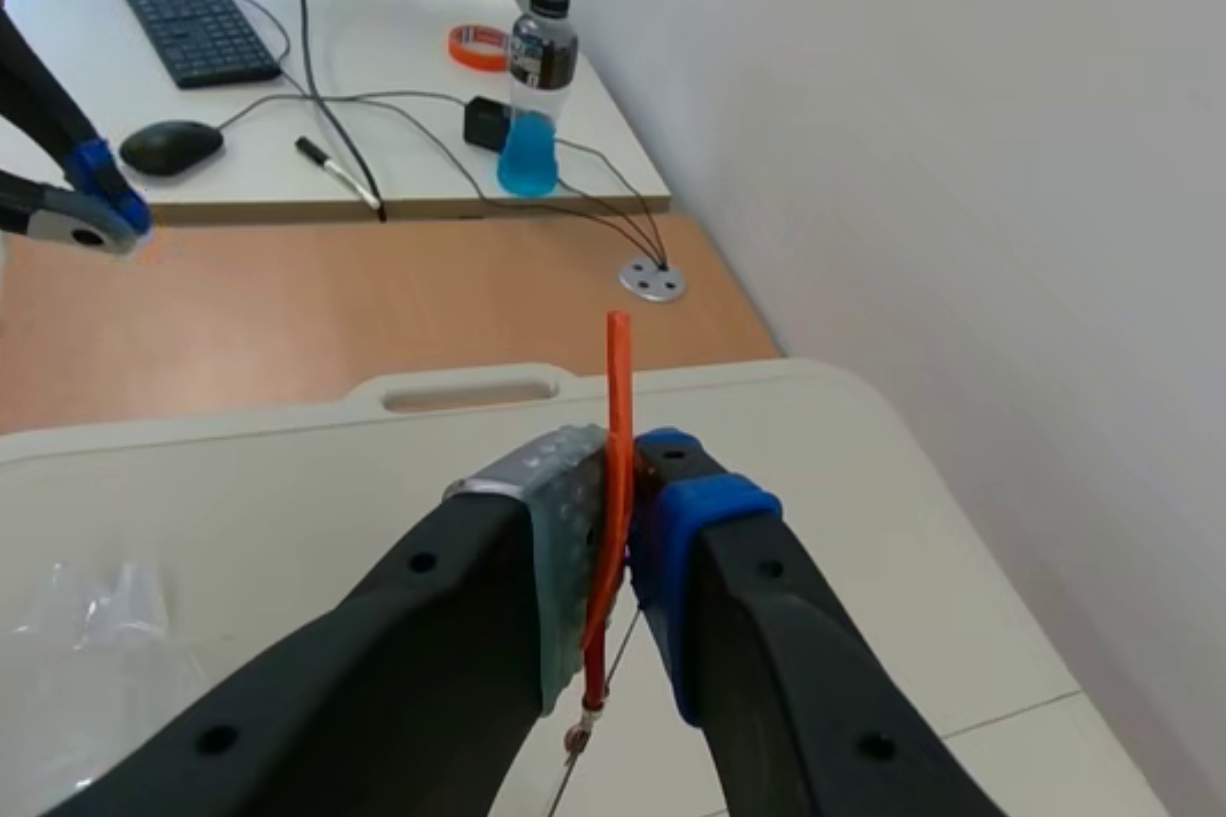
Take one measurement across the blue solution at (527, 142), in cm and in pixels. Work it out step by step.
Real span ≈ 9.1 cm
Edge pixels: (527, 111), (527, 196)
Span in the image = 196 - 111 = 85 px
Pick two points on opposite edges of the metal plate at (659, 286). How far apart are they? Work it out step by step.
Real span ≈ 7.2 cm
Edge pixels: (621, 269), (683, 292)
Span in the image = √((683 - 621)² + (292 - 269)²) = 66 px
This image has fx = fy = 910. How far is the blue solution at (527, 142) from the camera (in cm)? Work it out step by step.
Depth = focal length × real span / span in the image = 910 × 9.1 / 85 = 97.4 cm
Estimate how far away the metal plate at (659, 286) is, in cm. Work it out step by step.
Depth = focal length × real span / span in the image = 910 × 7.2 / 66 = 99.3 cm
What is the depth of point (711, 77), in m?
1.008
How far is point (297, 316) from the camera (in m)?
0.816
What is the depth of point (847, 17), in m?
0.797
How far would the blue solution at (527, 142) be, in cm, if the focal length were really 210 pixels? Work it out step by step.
Depth = focal length × real span / span in the image = 210 × 9.1 / 85 = 22.5 cm
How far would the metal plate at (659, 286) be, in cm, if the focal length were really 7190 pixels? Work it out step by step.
Depth = focal length × real span / span in the image = 7190 × 7.2 / 66 = 784.4 cm
